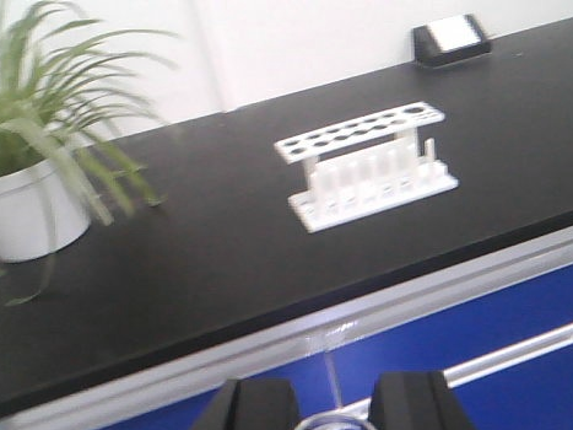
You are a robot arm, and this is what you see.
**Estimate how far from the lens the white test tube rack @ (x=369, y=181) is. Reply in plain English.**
It's roughly 80.9 centimeters from the lens.

